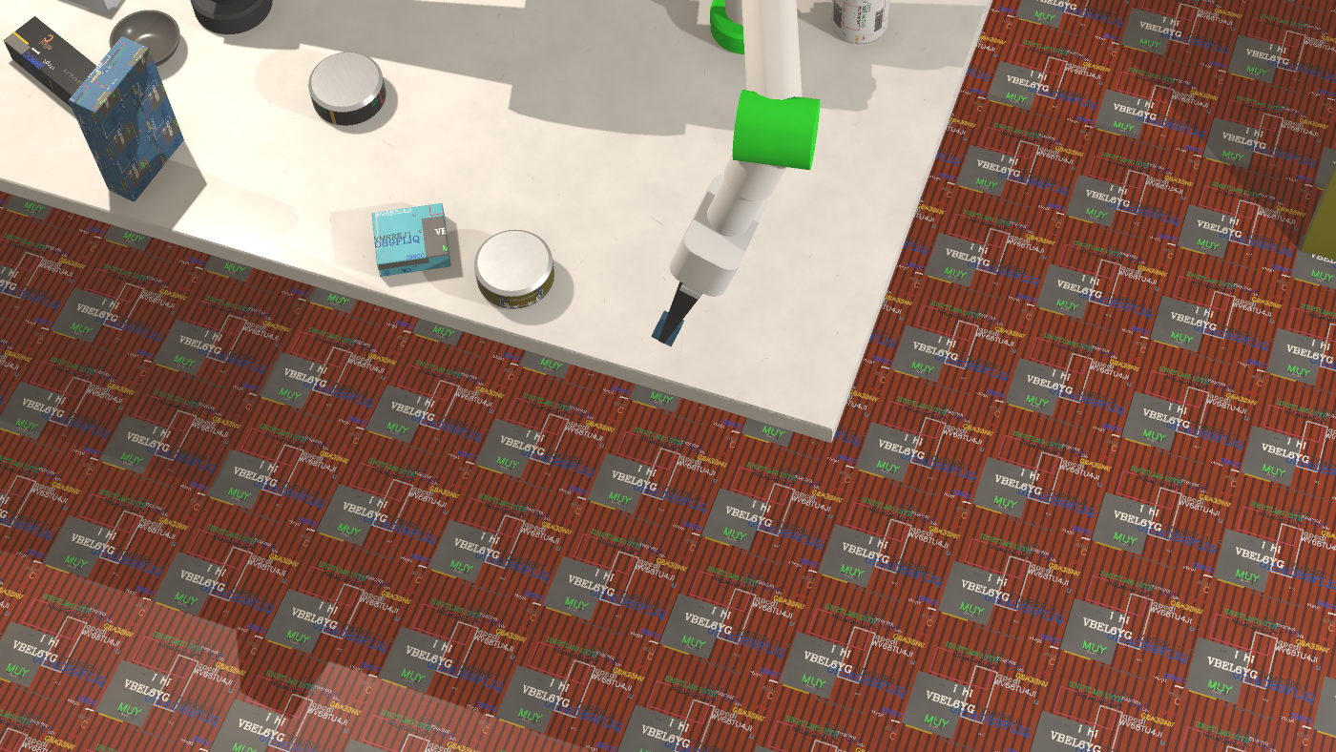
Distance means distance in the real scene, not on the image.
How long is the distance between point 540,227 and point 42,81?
0.620 m

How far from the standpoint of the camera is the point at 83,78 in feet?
7.962

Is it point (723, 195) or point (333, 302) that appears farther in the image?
point (333, 302)

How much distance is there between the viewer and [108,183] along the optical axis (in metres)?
2.378

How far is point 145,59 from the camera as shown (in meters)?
2.283

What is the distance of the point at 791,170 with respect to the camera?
2.383 meters

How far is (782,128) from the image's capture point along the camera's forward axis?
186.4 centimetres

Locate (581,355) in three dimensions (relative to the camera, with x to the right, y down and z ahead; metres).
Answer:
(-0.092, -0.022, 2.274)

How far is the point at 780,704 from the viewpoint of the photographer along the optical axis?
271.7 cm

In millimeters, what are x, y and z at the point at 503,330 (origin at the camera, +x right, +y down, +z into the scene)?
(-178, -49, 2291)

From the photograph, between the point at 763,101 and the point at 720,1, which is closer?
the point at 763,101

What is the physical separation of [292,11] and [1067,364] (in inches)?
45.94

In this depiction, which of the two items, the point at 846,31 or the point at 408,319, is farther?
the point at 408,319

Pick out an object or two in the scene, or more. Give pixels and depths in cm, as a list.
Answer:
- can (346, 89): 241.2 cm

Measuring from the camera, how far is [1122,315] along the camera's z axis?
9.801 ft

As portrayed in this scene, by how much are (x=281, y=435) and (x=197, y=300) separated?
26.3cm

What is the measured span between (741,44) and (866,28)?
5.65 inches

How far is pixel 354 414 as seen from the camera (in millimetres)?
2942
